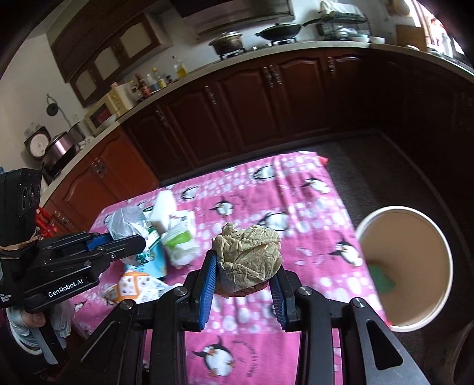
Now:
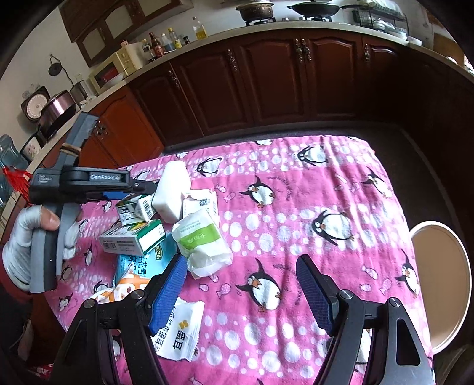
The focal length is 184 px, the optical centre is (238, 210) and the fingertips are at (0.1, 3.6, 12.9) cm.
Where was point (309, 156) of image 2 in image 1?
[261, 175]
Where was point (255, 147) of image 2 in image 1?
[222, 174]
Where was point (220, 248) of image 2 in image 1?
[191, 244]
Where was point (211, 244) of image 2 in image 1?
[186, 243]
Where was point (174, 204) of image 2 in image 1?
[164, 220]
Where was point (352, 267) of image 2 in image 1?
[289, 249]
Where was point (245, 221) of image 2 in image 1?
[213, 228]
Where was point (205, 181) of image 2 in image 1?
[186, 205]
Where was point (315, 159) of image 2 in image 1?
[266, 175]
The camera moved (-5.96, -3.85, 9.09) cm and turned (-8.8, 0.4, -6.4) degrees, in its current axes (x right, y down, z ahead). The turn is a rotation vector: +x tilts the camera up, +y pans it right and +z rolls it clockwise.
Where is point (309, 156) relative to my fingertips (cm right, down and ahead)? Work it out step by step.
Same point in image 1: (261, 175)
Lens distortion: too large to triangulate
Estimated depth ~ 27.8 cm
Right of the camera ~ 11.6 cm
Down from the camera ~ -8.8 cm
Offset = (right, down, depth) - fingertips = (11.6, -8.8, 27.8) - (0.1, 3.6, 12.9) = (11.5, -12.4, 14.9) cm
Between the fingers? no
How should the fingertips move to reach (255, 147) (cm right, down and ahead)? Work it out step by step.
Same point in image 1: (222, 174)
Lens distortion: too large to triangulate
Estimated depth ~ 33.0 cm
Right of the camera ~ 3.2 cm
Down from the camera ~ -11.8 cm
Offset = (right, down, depth) - fingertips = (3.2, -11.8, 33.0) - (0.1, 3.6, 12.9) = (3.1, -15.4, 20.1) cm
Between the fingers? no
